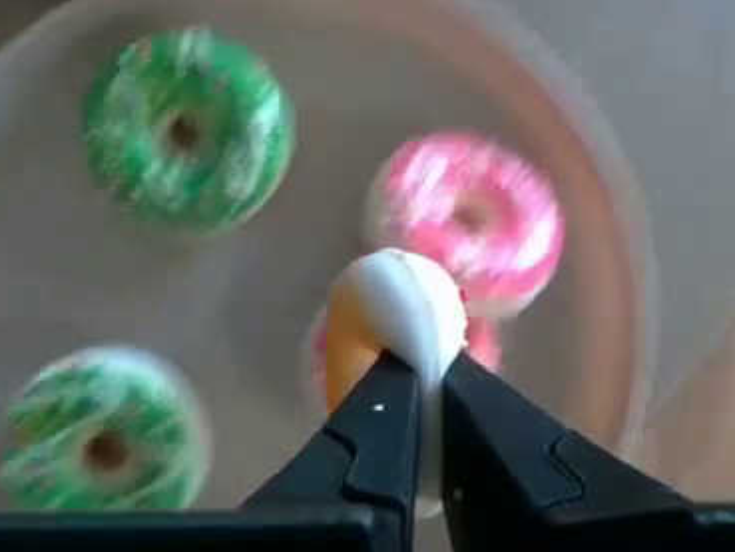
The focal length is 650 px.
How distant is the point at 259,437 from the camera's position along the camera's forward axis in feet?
0.551

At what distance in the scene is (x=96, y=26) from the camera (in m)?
0.146

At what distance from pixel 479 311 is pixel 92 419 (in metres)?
0.094

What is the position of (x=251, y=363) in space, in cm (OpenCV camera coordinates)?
(-2.9, 2.2, 16.6)

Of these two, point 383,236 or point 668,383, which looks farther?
point 668,383

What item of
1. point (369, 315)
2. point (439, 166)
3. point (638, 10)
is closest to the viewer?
point (369, 315)

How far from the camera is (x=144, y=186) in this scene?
149 millimetres

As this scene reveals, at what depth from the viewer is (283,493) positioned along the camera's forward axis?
6.1cm

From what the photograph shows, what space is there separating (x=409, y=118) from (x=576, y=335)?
75 millimetres

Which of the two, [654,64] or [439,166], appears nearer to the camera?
[439,166]

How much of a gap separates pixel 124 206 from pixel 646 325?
0.143 m

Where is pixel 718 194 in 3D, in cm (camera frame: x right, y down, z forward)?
(9.8, -2.3, 17.9)

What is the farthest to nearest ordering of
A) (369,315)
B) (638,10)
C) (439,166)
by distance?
1. (638,10)
2. (439,166)
3. (369,315)

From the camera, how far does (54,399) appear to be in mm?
153

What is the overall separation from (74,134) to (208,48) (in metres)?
0.038

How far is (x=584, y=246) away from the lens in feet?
0.581

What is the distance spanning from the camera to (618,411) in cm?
18.2

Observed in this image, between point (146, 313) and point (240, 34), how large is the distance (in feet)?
0.239

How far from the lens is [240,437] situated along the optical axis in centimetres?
16.7

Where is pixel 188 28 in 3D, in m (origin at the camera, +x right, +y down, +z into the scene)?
(-0.044, -0.060, 0.157)

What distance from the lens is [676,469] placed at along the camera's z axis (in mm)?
188

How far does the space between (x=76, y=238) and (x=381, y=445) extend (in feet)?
0.384

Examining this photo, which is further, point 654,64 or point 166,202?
point 654,64
